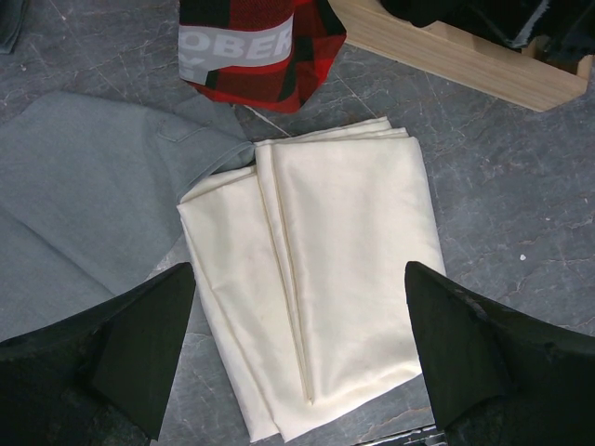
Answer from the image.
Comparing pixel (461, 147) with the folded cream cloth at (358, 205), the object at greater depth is pixel (461, 147).
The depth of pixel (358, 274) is 32.9 cm.
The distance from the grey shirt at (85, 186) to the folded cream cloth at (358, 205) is 23.1 cm.
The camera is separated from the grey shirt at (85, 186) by 29.4 cm.
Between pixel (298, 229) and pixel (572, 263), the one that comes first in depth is pixel (298, 229).
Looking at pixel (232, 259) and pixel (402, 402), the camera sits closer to pixel (232, 259).
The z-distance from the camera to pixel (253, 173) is 30.9 cm.
